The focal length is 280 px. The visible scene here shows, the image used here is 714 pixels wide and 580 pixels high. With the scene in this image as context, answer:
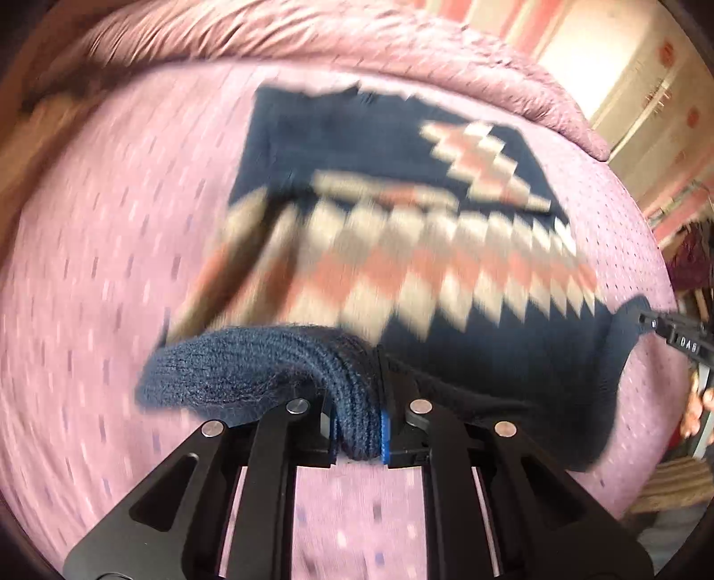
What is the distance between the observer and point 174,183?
245 mm

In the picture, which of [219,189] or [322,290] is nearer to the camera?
[322,290]

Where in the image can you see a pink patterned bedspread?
(112, 268)

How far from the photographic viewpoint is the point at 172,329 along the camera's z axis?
0.17 metres

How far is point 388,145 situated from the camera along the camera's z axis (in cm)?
30.4

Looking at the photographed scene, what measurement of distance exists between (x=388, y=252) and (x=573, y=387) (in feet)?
0.86

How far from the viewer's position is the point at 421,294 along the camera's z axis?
0.761 feet

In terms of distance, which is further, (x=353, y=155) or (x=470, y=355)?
(x=353, y=155)

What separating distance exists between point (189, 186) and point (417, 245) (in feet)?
0.82

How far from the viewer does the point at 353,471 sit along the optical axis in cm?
16.3

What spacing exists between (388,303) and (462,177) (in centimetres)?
19.6

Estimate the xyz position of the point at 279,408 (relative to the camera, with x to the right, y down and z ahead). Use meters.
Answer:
(-0.024, 0.038, 0.077)

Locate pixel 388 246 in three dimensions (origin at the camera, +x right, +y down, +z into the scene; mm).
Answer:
(30, -37, 251)

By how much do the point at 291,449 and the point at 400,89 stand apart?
60.1 centimetres

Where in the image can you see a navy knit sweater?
(402,268)

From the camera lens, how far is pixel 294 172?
24.7 centimetres

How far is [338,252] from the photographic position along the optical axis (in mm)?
236

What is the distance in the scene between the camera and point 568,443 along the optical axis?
191mm

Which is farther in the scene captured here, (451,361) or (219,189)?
(219,189)
